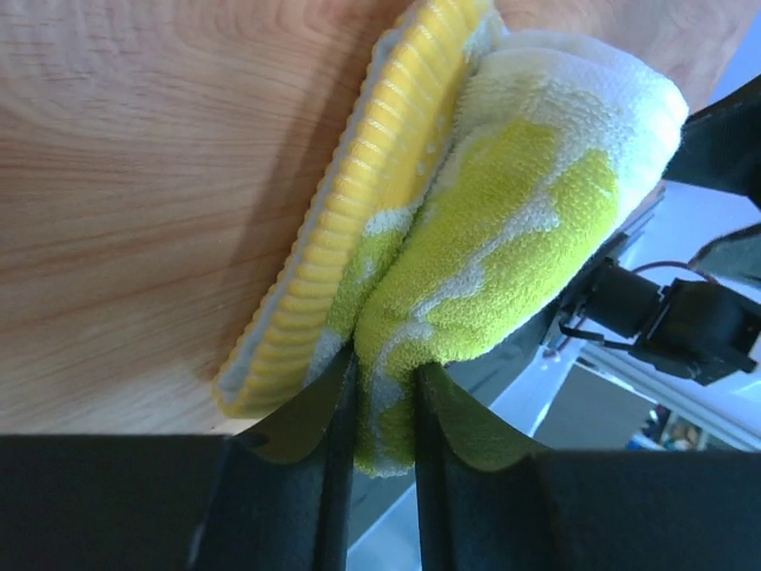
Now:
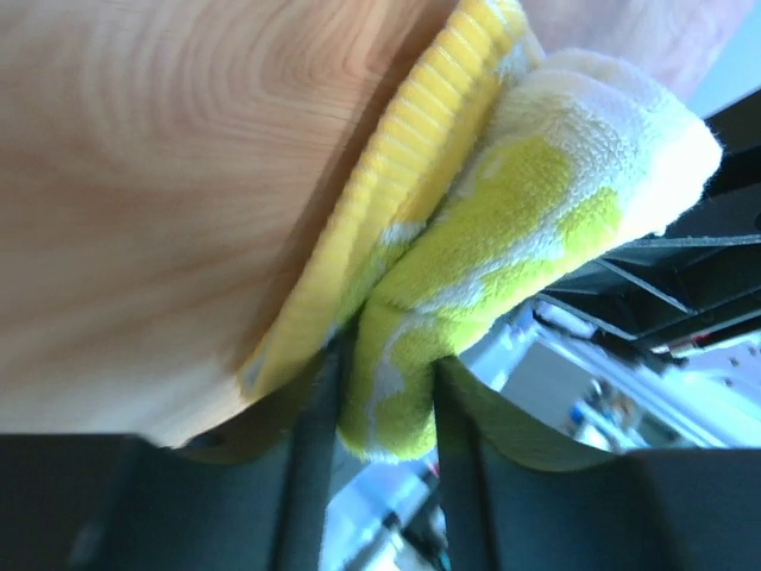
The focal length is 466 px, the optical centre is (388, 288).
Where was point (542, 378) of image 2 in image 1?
[592, 406]
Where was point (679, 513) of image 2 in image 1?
on the gripper
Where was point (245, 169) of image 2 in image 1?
[177, 135]
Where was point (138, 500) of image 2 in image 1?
on the gripper
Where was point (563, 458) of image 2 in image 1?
on the gripper
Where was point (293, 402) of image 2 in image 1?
on the gripper
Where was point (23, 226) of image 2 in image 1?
out of view
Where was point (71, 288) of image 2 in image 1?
out of view
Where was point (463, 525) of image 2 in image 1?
on the gripper
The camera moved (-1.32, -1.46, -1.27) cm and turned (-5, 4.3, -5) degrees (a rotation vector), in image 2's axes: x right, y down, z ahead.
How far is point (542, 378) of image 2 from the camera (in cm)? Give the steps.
In image 1: (592, 406)
Lens distortion: small
With the camera's turn undone = (592, 406) rotated by (5, -4.3, 5) degrees = (540, 376)
Disparity in x = 540 - 542 = -2 px, too small to triangulate
Estimated depth ~ 252.3 cm
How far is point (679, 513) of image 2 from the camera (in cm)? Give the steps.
In image 1: it moves with the camera, so can't triangulate
Estimated depth ~ 3.0 cm
